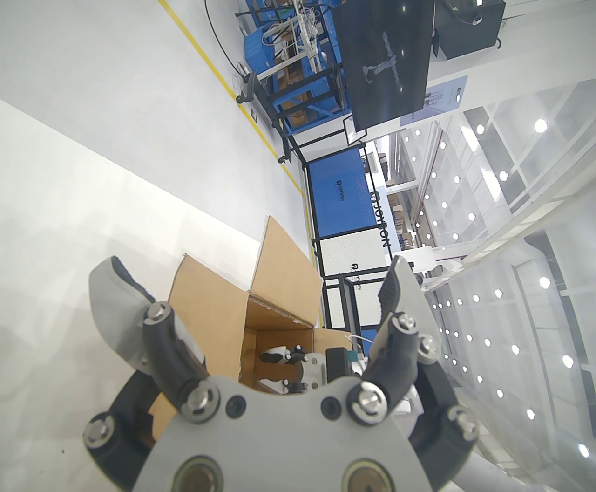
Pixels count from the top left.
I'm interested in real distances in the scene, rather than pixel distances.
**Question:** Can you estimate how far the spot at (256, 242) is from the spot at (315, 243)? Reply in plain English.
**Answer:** It comes to 285 cm.

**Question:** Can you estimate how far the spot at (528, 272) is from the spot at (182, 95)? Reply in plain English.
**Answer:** It comes to 543 cm.

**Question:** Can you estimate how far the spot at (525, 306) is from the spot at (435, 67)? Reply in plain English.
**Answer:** It comes to 407 cm.

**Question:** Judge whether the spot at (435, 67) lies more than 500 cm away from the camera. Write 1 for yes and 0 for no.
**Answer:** 0

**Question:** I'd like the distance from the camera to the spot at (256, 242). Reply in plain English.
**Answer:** I'd estimate 67 cm.

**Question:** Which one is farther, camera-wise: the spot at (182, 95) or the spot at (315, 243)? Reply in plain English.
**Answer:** I'd go with the spot at (315, 243).

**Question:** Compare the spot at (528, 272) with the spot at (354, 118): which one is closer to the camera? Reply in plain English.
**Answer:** Should be the spot at (354, 118).

